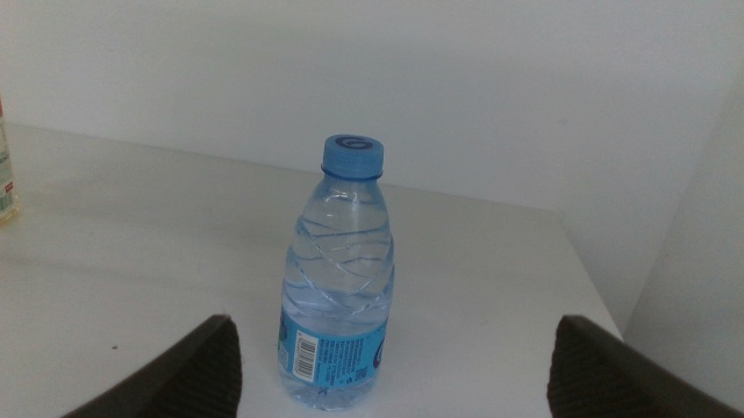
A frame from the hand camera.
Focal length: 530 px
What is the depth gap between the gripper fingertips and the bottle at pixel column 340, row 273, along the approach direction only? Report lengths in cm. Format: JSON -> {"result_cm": 14.7}
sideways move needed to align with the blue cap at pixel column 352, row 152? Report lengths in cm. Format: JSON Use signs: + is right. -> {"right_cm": -1.7}
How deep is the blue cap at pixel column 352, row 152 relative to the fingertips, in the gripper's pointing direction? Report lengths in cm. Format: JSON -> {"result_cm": 16.0}
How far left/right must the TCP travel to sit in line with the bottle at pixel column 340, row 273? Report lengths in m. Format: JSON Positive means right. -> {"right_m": -0.024}
